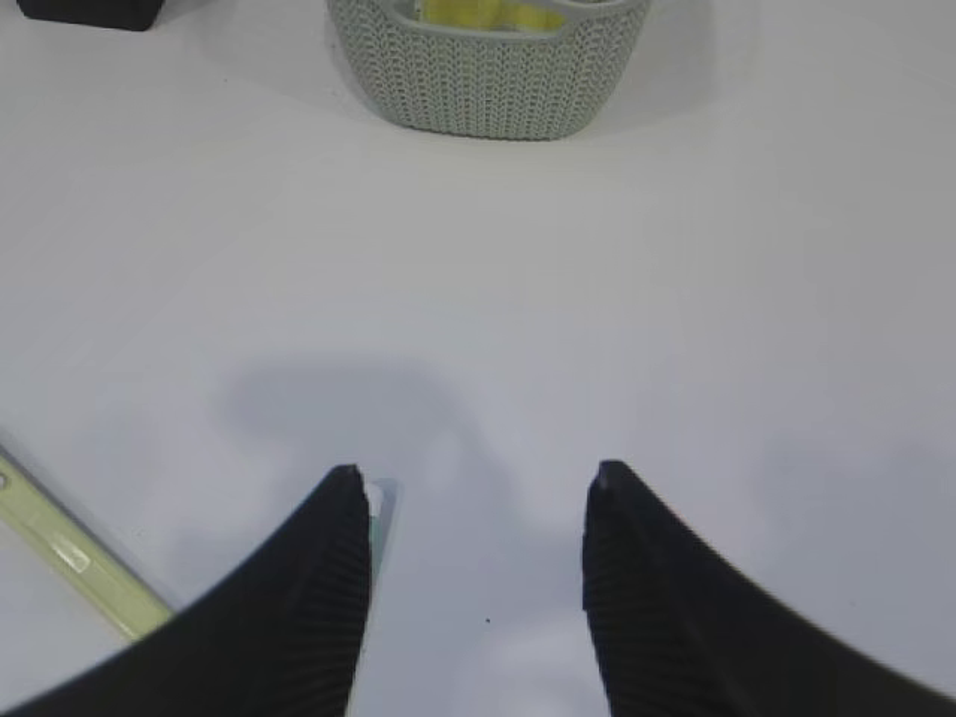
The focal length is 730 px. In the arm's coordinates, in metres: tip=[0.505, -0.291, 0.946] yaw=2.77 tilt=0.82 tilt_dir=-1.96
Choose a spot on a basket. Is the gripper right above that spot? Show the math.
Basket: at (436, 78)
Going straight down, the gripper lands at: (458, 571)
Offset right in the image ~ -0.009 m
Offset up in the image ~ 0.213 m
Image right, in the arm's axes = (cos(yaw), sin(yaw)) = (cos(2.77), sin(2.77)) = (-0.932, 0.363)
Image up, in the arm's axes = (-sin(yaw), cos(yaw)) = (-0.363, -0.932)
Move = offset right * image right + offset up * image up = -0.009 * (-0.932, 0.363) + 0.213 * (-0.363, -0.932) = (-0.069, -0.202) m
Target = tip + move = (0.505, -0.291) + (-0.069, -0.202) = (0.436, -0.493) m
Distance to move = sqrt((-0.069)**2 + (-0.202)**2) = 0.213 m
Lined up (within 0.02 m)? 0.213 >= 0.02, so no
